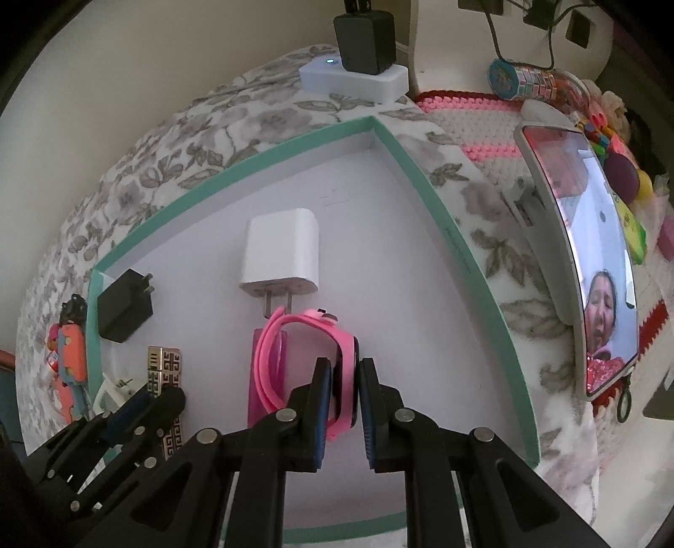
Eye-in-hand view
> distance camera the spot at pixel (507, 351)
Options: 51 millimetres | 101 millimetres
101 millimetres
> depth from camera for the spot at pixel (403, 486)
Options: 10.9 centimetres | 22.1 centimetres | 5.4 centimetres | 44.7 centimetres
10.9 centimetres
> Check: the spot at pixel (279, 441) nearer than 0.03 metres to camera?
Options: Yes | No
No
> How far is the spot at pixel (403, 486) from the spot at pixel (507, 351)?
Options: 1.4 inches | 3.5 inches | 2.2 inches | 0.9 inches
3.5 inches
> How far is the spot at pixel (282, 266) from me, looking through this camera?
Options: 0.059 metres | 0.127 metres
0.127 metres
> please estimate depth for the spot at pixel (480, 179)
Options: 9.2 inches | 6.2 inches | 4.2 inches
6.2 inches
